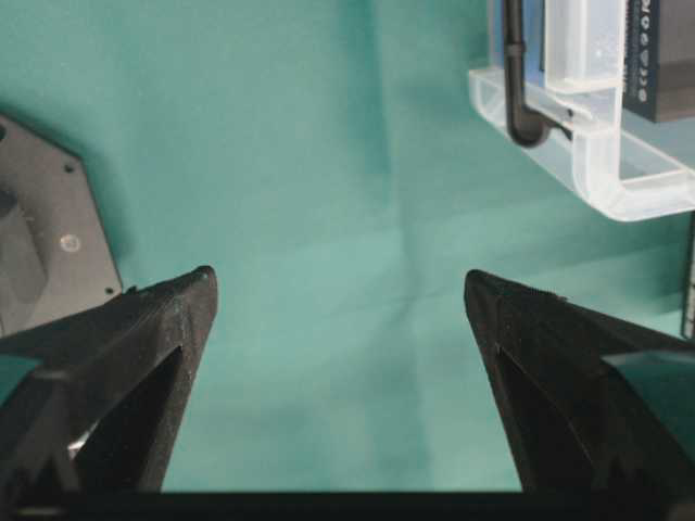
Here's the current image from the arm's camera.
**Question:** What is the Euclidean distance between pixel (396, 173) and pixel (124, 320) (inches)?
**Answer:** Looks like 13.4 in.

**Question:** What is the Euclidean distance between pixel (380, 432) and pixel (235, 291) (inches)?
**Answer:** Looks like 6.6 in.

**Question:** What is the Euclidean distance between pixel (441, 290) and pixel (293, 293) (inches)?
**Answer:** Looks like 4.1 in.

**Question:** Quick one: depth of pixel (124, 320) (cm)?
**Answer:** I'd estimate 12.1 cm.

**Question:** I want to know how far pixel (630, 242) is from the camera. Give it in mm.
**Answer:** Maybe 498 mm.

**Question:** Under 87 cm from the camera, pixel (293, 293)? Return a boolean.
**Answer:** True

